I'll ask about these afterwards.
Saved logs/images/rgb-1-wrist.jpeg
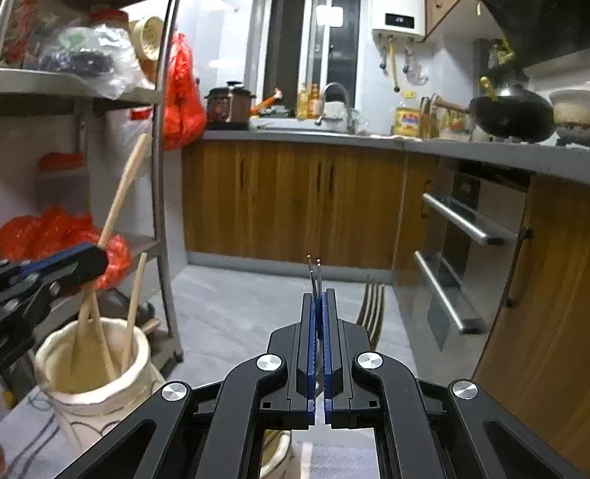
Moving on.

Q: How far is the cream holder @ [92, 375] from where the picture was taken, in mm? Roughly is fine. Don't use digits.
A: one hundred sixty-seven millimetres
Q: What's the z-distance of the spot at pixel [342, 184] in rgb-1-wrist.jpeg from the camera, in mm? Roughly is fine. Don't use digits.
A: one thousand five hundred twelve millimetres
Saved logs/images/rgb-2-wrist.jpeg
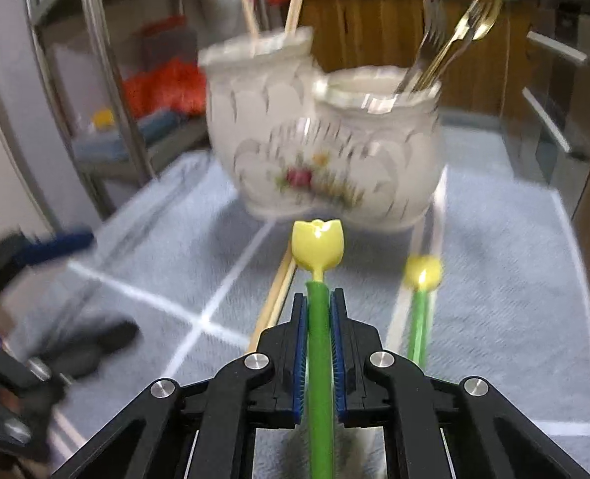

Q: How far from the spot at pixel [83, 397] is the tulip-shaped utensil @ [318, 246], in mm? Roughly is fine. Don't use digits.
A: one hundred eighty-two millimetres
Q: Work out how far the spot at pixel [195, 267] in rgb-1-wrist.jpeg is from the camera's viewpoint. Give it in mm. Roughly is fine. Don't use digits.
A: one thousand seven hundred sixty-eight millimetres
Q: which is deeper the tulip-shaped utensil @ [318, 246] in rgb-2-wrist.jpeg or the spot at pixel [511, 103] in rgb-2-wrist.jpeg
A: the spot at pixel [511, 103] in rgb-2-wrist.jpeg
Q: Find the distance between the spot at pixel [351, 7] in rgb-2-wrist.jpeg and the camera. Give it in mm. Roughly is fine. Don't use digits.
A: one thousand one hundred ninety-nine millimetres
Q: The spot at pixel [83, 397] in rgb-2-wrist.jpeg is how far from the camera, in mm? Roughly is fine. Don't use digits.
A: one hundred forty-five millimetres
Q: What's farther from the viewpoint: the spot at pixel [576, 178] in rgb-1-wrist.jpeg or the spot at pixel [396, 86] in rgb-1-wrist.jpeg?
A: the spot at pixel [396, 86] in rgb-1-wrist.jpeg
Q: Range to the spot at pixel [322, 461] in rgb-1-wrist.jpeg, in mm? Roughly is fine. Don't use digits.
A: two hundred twelve millimetres
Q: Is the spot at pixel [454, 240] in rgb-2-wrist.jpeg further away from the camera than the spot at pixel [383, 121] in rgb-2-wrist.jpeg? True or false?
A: true
